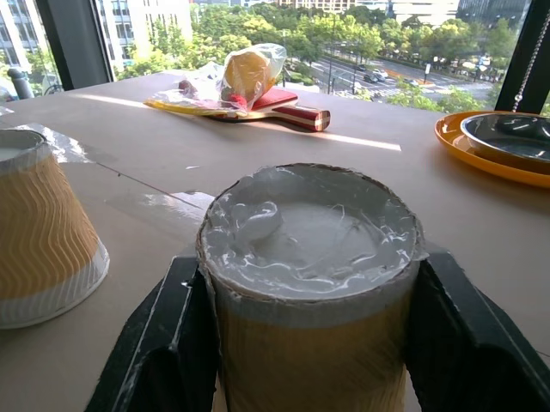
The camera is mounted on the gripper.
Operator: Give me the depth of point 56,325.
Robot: Point 56,325 sits about 18.8 cm away.
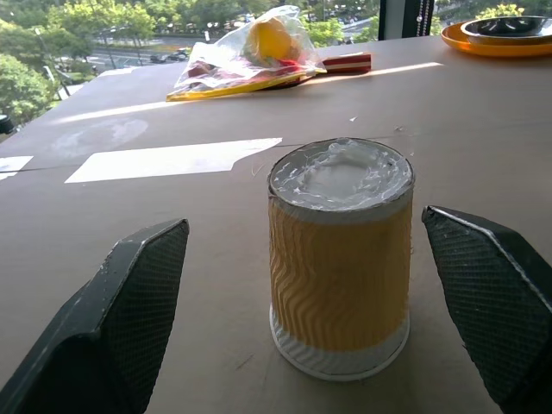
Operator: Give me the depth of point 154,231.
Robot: Point 154,231 sits about 8.6 cm away.
